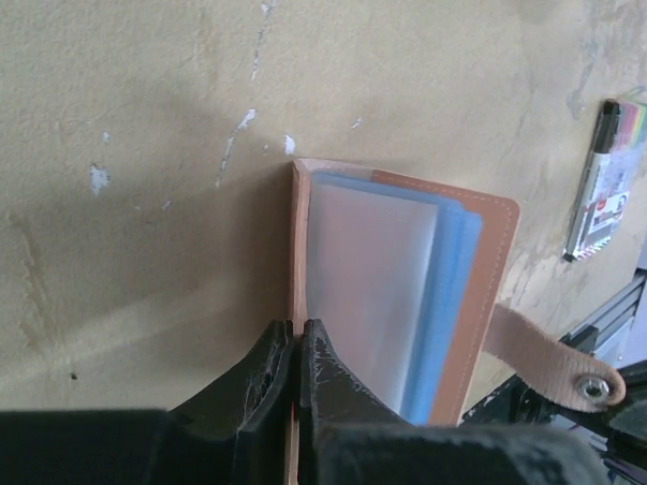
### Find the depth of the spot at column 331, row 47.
The camera is 17.8 cm from the spot at column 331, row 47.

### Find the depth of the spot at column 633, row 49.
The camera is 39.1 cm from the spot at column 633, row 49.

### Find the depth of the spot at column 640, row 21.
The camera is 38.3 cm from the spot at column 640, row 21.

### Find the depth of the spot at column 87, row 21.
The camera is 12.2 cm from the spot at column 87, row 21.

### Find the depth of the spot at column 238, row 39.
The camera is 15.2 cm from the spot at column 238, row 39.

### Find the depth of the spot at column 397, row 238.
The camera is 16.4 cm from the spot at column 397, row 238.

